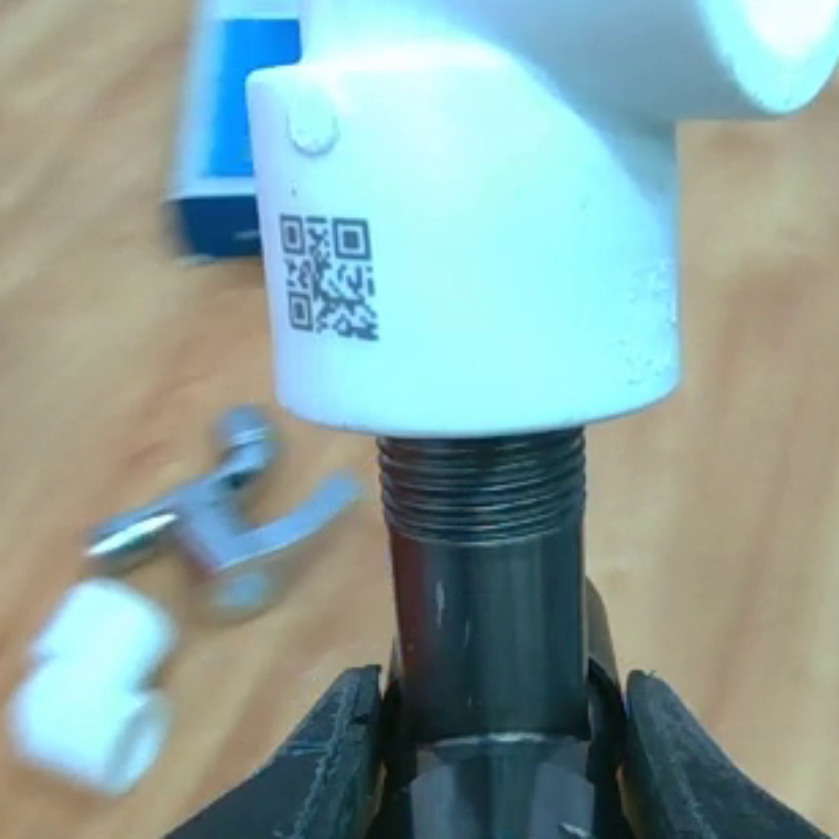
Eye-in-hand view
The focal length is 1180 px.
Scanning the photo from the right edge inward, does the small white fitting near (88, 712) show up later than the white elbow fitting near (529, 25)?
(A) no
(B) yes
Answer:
B
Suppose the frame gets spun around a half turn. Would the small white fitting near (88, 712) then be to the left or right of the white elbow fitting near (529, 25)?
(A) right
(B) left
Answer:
A
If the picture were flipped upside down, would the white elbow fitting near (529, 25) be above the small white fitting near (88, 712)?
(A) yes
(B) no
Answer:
B
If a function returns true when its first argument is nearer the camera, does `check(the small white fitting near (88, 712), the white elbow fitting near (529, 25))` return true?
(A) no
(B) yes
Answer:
A
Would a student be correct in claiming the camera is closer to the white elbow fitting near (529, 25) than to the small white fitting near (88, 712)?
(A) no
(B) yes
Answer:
B
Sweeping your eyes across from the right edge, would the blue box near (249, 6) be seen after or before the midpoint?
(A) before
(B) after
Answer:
B
